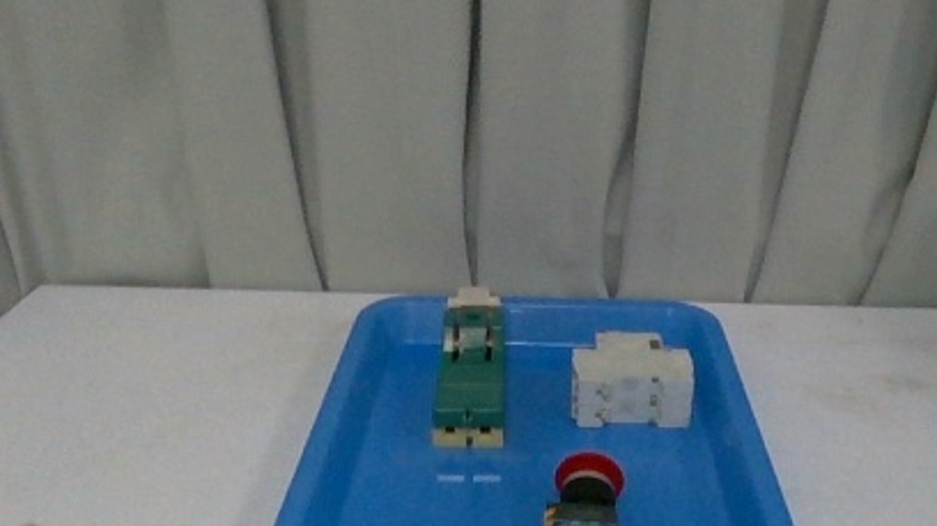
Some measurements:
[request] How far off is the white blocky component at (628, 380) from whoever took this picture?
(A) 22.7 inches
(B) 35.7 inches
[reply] A
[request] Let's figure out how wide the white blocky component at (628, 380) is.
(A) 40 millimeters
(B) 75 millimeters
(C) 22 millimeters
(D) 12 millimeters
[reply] B
